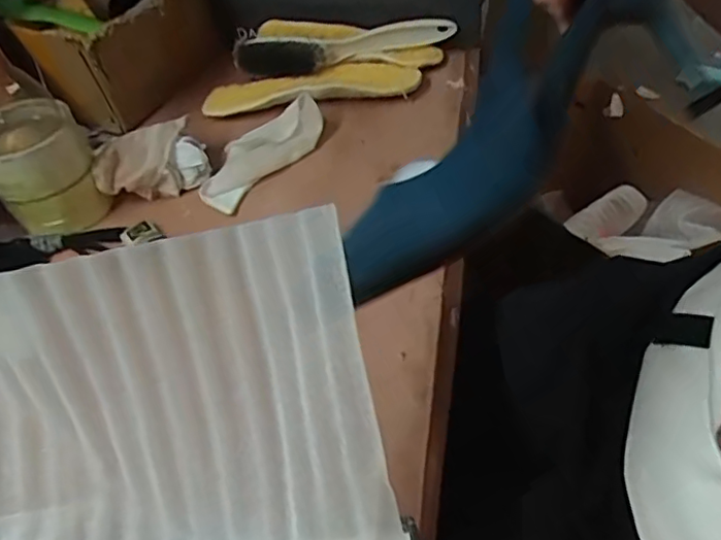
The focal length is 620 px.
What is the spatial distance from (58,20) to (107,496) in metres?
0.55

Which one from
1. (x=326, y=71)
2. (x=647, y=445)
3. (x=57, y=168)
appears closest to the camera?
(x=647, y=445)

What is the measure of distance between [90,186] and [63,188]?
2.2 cm

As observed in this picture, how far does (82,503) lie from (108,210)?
1.133ft

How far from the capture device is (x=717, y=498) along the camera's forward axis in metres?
0.31

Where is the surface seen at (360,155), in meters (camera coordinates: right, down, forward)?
(0.000, -0.109, 0.584)

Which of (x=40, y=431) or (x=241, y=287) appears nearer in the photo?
(x=241, y=287)

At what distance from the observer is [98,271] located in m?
0.23

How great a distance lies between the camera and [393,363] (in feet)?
1.35

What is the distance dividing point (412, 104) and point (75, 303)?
449mm

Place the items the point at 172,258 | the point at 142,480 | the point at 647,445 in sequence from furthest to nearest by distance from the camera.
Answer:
1. the point at 647,445
2. the point at 142,480
3. the point at 172,258

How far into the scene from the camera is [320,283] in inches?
8.84

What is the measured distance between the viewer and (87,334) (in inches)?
9.54

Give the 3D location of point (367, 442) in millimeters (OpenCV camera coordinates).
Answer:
(3, 63, 225)

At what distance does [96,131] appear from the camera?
62.1cm

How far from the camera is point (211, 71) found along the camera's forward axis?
2.451 feet

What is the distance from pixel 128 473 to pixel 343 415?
100 millimetres

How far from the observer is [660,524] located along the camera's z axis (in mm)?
345

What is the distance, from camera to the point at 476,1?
0.64 metres

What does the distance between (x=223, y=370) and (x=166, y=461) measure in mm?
47

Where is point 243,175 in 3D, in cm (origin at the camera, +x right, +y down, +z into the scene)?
(-10.5, -8.6, 56.1)

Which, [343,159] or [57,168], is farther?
[343,159]

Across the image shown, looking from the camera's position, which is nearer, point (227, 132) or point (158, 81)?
point (227, 132)
